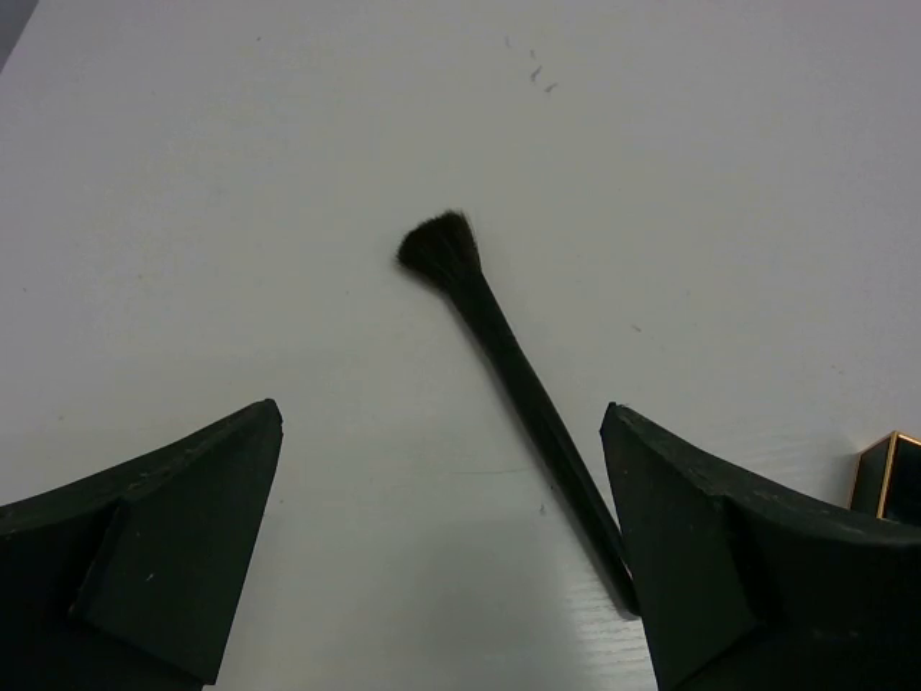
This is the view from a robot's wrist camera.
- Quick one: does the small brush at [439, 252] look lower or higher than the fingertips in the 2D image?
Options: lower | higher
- higher
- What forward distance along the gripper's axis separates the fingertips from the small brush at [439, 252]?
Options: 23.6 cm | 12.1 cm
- 12.1 cm
